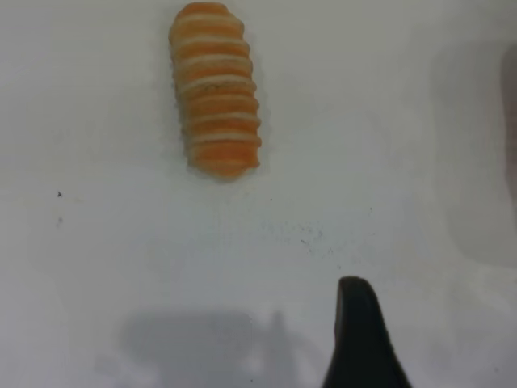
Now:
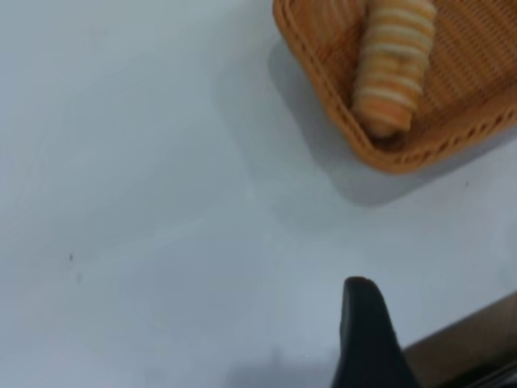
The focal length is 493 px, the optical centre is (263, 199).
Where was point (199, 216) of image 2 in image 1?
[241, 206]
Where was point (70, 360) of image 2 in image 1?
[40, 310]
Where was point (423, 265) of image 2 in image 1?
[466, 362]
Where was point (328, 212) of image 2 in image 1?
[383, 260]
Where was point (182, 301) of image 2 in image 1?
[189, 293]
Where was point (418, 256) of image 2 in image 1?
[464, 350]
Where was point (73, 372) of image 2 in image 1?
[38, 324]
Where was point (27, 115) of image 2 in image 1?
[98, 20]
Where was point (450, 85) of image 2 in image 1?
out of view
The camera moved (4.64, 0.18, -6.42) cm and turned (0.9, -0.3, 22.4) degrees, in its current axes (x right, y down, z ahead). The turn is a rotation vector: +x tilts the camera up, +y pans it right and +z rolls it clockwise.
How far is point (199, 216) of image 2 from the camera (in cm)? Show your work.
Same point in image 1: (241, 206)
Lens distortion: small
With the camera's turn undone = (241, 206) rotated by (-0.9, 0.3, -22.4) degrees = (249, 221)
Parallax in x = 249 − 199 = 50 px
Pixels from centre = 249 − 263 = -14 px
Depth = (focal length × move right − pixels from centre × move ahead) ÷ parallax = (493 × 4.64 − (-14) × (-6.42)) ÷ 50 = (2287.52 − 89.88) ÷ 50 = 2197.64 ÷ 50 = 44.0 cm
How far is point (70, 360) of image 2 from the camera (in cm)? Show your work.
Same point in image 1: (40, 310)
Lens distortion: small
With the camera's turn undone = (40, 310) rotated by (-0.9, 0.3, -22.4) degrees = (103, 394)
Parallax in y = 394 − 360 = 34 px
Pixels from centre = 394 − 199 = 195 px
Depth = (focal length × move down − pixels from centre × move ahead) ÷ parallax = (493 × 0.18 − 195 × (-6.42)) ÷ 34 = (88.74 − (-1251.9)) ÷ 34 = 1340.64 ÷ 34 = 39.4 cm
